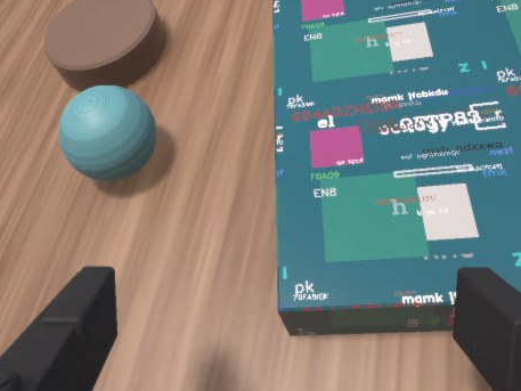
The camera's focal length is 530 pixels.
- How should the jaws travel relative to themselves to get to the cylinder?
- Roughly 0.076m to the left, 0.068m up and 0.143m forward.
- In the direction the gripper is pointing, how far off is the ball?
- Approx. 0.081m.
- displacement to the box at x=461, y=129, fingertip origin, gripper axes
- Approximately 0.062m to the right, 0.034m up and 0.057m forward.
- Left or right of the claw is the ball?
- I'd say left.
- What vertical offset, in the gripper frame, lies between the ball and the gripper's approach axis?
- Nudge it 0.030m up.
